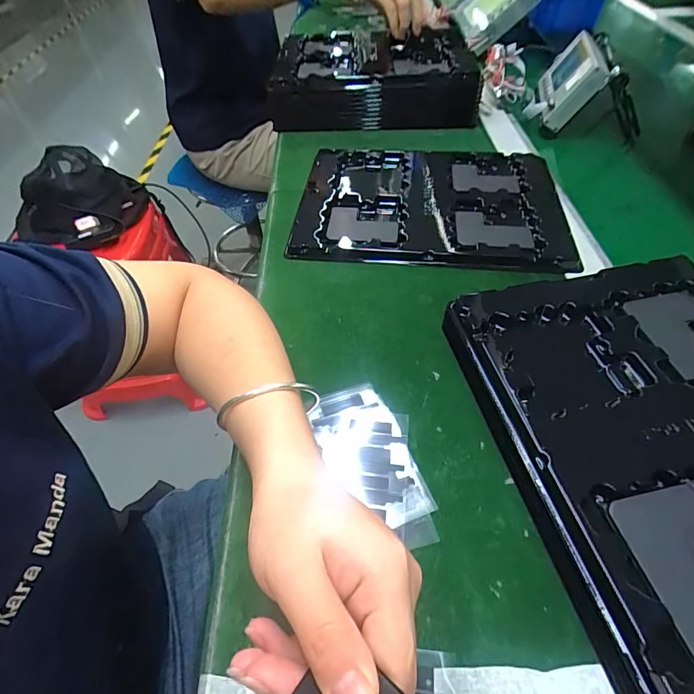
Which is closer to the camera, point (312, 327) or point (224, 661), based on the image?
point (224, 661)

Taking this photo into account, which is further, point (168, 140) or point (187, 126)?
point (168, 140)

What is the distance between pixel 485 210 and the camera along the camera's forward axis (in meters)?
0.466

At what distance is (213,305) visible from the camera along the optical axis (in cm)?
30.7

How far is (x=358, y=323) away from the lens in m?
0.377

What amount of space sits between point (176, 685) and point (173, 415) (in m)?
0.835

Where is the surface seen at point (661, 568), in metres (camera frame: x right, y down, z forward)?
(0.167, 0.117, 0.220)

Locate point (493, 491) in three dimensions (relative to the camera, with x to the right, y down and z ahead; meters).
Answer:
(0.097, 0.096, 0.276)

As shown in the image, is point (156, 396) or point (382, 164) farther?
point (156, 396)

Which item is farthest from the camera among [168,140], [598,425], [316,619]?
[168,140]

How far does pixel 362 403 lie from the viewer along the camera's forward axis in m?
0.320

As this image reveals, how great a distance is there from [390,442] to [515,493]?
8.9 centimetres

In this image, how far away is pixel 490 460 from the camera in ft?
0.954

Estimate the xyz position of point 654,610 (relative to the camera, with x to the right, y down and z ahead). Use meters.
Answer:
(0.149, 0.128, 0.201)

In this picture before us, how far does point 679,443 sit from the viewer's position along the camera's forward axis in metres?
0.253

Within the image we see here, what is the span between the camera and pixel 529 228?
17.41 inches

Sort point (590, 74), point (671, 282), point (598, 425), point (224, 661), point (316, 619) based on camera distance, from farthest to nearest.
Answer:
point (590, 74) > point (671, 282) > point (598, 425) > point (224, 661) > point (316, 619)

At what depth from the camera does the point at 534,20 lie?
783mm

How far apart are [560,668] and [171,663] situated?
1.143 ft

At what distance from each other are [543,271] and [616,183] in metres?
0.355

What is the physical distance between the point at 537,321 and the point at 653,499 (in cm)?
14.8

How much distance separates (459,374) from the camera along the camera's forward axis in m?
0.340

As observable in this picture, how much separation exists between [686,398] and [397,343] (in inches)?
7.90
